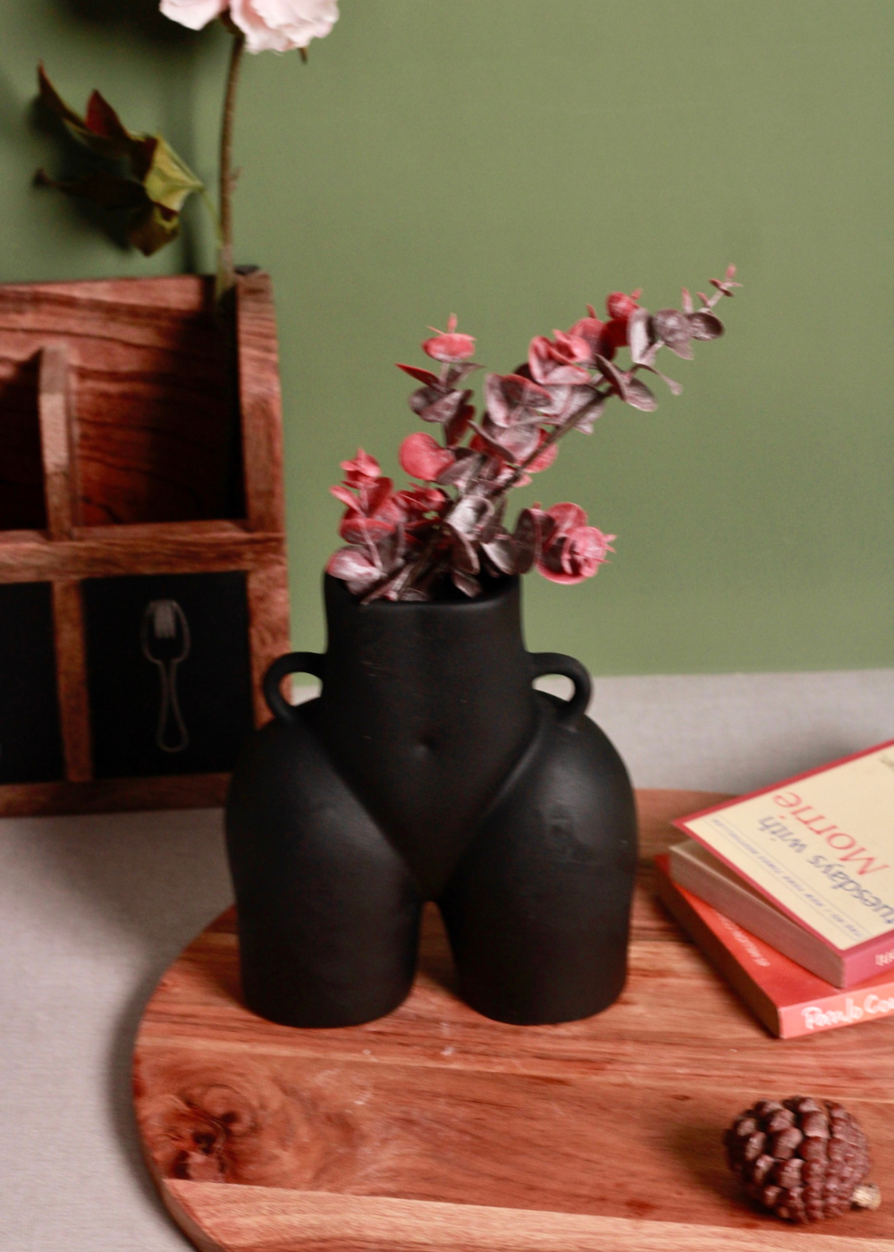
Where along the depth axis is the rose stem at pixel (228, 169), counting from the camera?

1038 millimeters

Measure the artificial flower arrangement at pixel (503, 453) to the female torso shaped vase at pixel (430, 823), straight line.

148 millimeters

Estimate the camera's range to the artificial flower arrangement at pixel (503, 453).

718 millimeters

